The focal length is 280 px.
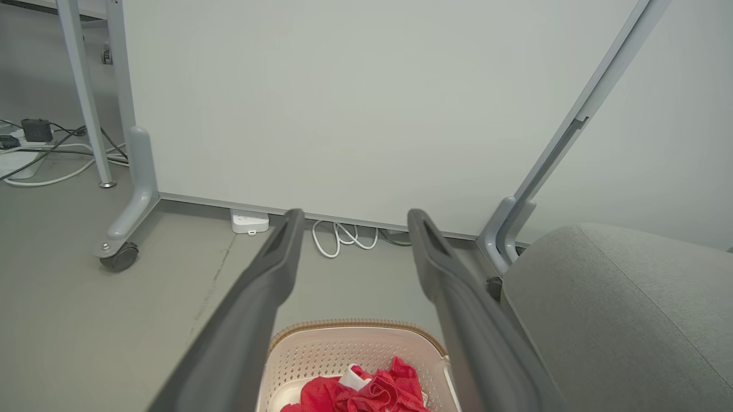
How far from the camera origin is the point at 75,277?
1.731ft

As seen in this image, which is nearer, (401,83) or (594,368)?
(594,368)

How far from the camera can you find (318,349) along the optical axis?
0.452 metres

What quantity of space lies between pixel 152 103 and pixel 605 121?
104.9cm

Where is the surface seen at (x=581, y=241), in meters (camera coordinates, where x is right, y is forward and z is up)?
(0.412, 0.521, -0.084)

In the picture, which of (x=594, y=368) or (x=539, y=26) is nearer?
(x=594, y=368)

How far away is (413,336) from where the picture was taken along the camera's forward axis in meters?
0.468

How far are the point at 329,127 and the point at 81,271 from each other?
59.0 centimetres

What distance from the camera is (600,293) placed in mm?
447

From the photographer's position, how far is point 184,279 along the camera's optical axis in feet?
1.939

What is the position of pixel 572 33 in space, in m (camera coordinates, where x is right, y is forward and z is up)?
(0.433, 0.561, 0.342)

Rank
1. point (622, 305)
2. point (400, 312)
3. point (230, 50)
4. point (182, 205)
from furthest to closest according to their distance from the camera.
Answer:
1. point (182, 205)
2. point (400, 312)
3. point (230, 50)
4. point (622, 305)

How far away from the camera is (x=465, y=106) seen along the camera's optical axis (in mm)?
630

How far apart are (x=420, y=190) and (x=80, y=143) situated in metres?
1.052

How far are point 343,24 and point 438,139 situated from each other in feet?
1.063

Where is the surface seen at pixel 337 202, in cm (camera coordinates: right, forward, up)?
(-7.4, 74.8, -1.3)

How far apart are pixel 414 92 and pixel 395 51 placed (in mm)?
93

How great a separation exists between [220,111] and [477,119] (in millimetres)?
569

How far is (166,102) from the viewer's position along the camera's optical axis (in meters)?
0.558

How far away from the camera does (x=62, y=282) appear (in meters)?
0.512

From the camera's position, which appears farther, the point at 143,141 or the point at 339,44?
the point at 143,141

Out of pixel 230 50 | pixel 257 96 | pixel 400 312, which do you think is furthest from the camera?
pixel 400 312

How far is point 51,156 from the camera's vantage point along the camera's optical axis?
30.73 inches
